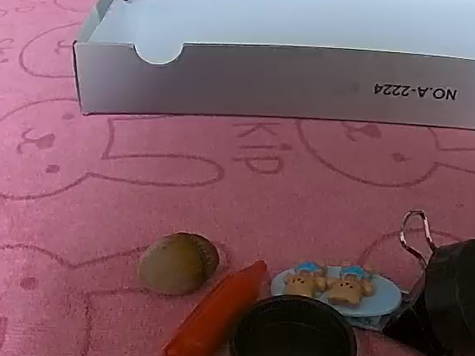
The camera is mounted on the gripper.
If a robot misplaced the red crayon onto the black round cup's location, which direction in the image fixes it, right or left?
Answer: left
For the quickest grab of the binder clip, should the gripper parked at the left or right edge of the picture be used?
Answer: right
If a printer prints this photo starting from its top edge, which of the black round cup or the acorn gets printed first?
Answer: the acorn
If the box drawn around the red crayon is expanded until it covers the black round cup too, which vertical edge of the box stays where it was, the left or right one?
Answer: left
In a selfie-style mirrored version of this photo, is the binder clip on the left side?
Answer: yes
